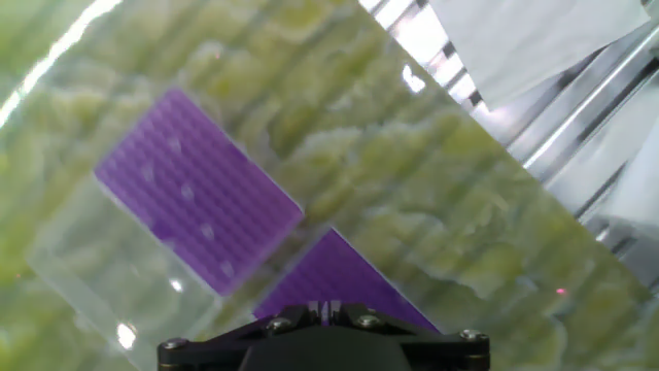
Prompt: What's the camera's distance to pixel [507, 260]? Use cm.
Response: The depth is 35.8 centimeters.

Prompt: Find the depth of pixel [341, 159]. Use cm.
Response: Approximately 35.6 centimeters.

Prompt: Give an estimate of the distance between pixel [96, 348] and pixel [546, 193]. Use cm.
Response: The distance is about 36.6 centimeters.

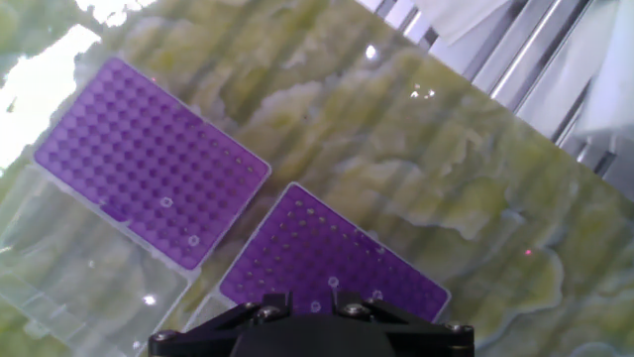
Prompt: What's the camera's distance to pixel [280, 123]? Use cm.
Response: The depth is 32.2 centimeters.

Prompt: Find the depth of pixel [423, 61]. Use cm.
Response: Approximately 32.8 centimeters.

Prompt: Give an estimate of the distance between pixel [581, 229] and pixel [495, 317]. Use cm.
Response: The distance is about 9.0 centimeters.

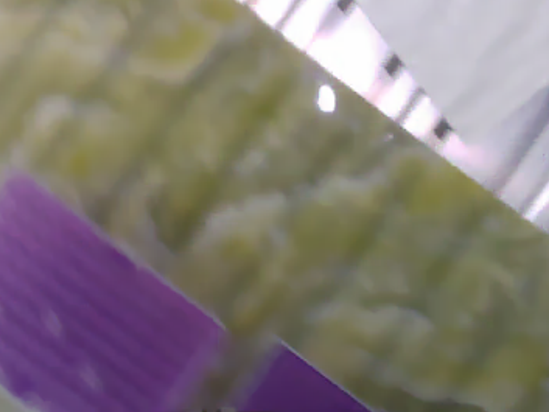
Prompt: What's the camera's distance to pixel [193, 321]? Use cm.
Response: The depth is 31.7 centimeters.

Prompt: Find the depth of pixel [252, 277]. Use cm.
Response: Approximately 36.5 centimeters.

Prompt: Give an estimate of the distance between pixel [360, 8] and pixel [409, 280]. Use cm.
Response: The distance is about 14.5 centimeters.

